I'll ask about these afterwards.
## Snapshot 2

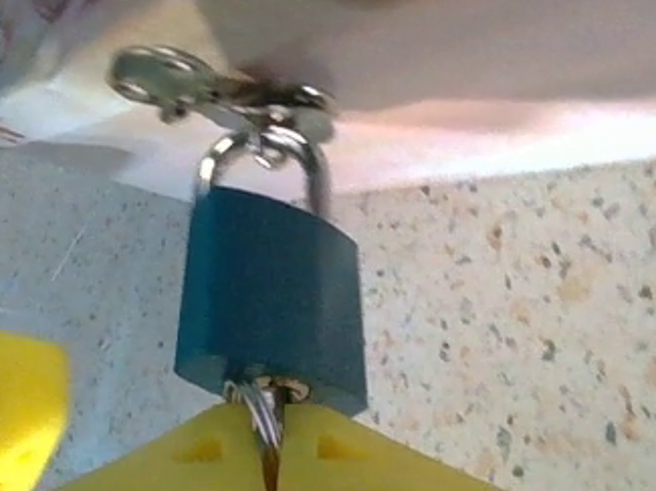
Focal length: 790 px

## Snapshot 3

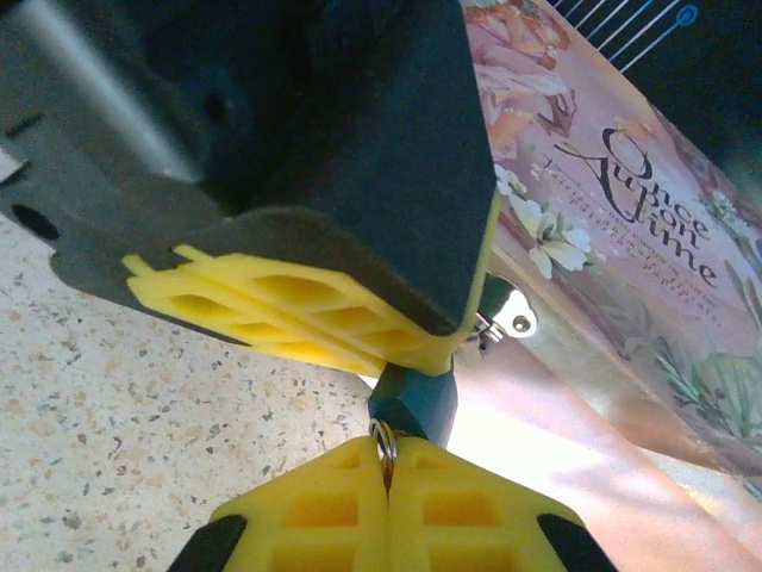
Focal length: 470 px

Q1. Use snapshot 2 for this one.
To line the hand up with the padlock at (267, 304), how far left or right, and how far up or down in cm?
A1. That's 0.1 cm to the left and 1.6 cm up.

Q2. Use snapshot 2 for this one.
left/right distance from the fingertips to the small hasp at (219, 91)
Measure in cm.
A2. Roughly 0.9 cm to the left for the small hasp at (219, 91).

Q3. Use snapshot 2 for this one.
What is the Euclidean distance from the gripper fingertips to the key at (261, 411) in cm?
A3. Distance is 0.8 cm.

